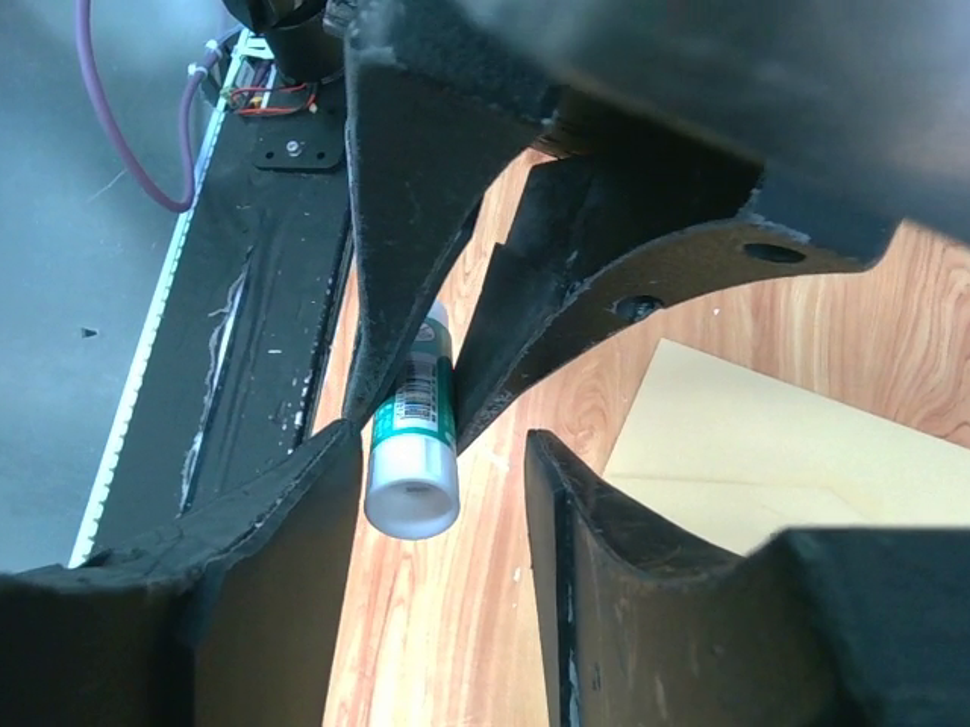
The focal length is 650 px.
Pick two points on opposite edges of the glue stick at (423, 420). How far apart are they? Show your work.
True span ≈ 1.7 cm
Edge pixels: (374, 423), (452, 419)
Span in the image = √((452 - 374)² + (423 - 419)²) = 78 px
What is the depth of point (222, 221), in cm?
46.7
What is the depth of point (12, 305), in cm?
47.5
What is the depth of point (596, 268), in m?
0.10
